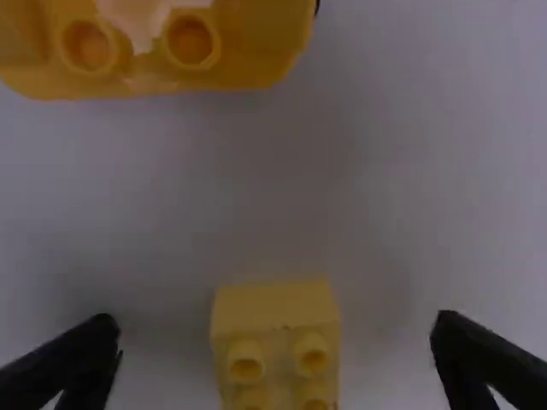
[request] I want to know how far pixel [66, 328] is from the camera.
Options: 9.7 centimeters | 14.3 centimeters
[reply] 9.7 centimeters
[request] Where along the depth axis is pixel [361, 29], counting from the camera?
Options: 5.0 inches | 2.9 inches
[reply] 2.9 inches
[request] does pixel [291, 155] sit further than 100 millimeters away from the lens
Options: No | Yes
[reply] No
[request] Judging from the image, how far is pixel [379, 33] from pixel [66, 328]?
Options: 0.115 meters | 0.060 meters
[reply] 0.115 meters
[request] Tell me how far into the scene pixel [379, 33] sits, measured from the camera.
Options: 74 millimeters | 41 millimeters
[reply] 74 millimeters
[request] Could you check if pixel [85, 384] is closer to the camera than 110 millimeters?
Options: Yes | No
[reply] Yes
